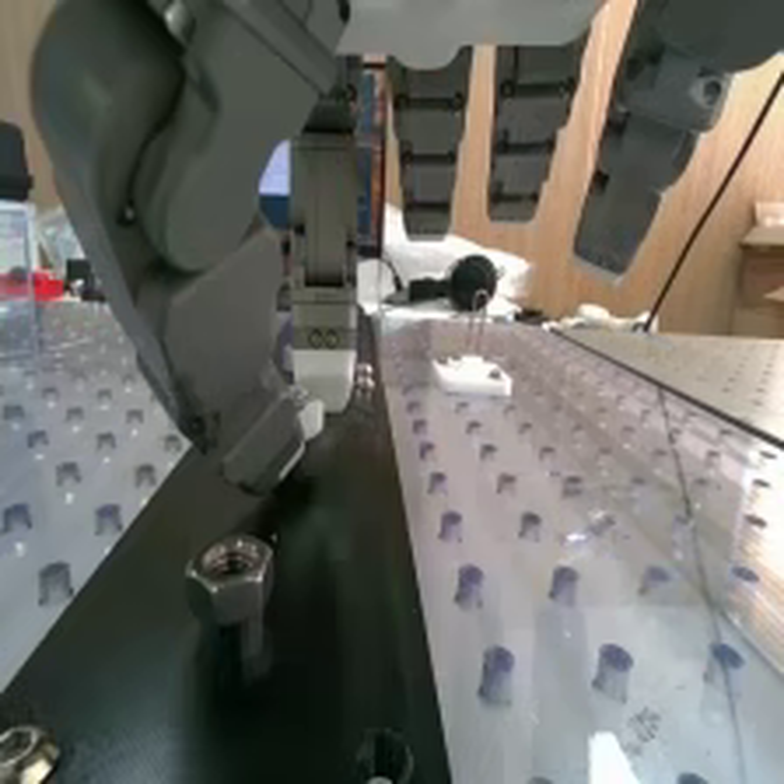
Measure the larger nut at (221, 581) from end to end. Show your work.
True size: about 1.3 cm
Edges: (187, 581), (271, 581)
Size in pixels = 271 - 187 = 84 px
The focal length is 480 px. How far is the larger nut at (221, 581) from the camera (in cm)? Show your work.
Distance = focal length * true size / size in pixels = 480 * 1.3 / 84 = 7.4 cm
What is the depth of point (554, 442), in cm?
20.5
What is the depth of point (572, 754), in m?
0.080
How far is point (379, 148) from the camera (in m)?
1.056
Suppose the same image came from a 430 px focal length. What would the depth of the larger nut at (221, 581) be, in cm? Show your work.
Distance = focal length * true size / size in pixels = 430 * 1.3 / 84 = 6.7 cm
